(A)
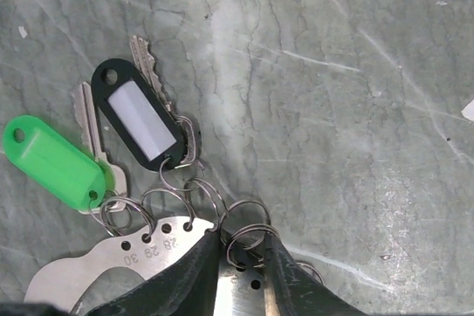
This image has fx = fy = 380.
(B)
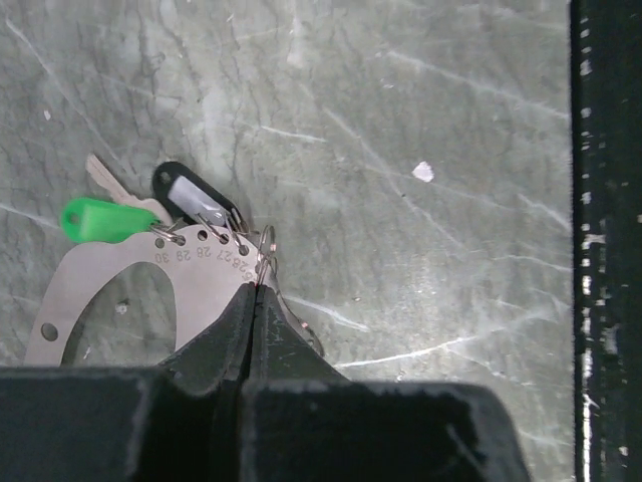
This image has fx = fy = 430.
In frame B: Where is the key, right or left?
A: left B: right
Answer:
A
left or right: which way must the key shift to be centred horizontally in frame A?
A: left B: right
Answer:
B
